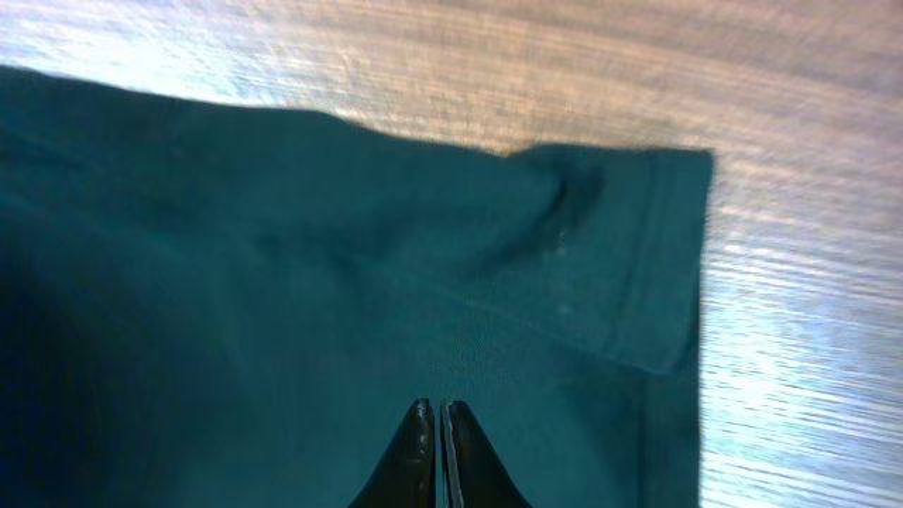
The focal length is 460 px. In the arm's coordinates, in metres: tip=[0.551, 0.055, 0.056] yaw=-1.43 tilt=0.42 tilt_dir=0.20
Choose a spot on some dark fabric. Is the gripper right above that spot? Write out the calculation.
Dark fabric: pixel (284, 270)
Where the gripper would land: (453, 351)
Error right in the picture ≈ -0.059 m
Error up in the picture ≈ 0.028 m
Picture right, in the arm's axes = (cos(yaw), sin(yaw)) = (cos(-1.43), sin(-1.43)) = (0.140, -0.990)
Picture up, in the arm's axes = (-sin(yaw), cos(yaw)) = (0.990, 0.140)
Move = error right · picture right + error up · picture up = -0.059 · (0.140, -0.990) + 0.028 · (0.990, 0.140) = (0.019, 0.062) m
Target = tip + move = (0.551, 0.055) + (0.019, 0.062) = (0.570, 0.117) m
Length of the move = √(0.019² + 0.062²) = 0.065 m
Lined up (within 0.02 m)? 0.065 ≥ 0.02, so no
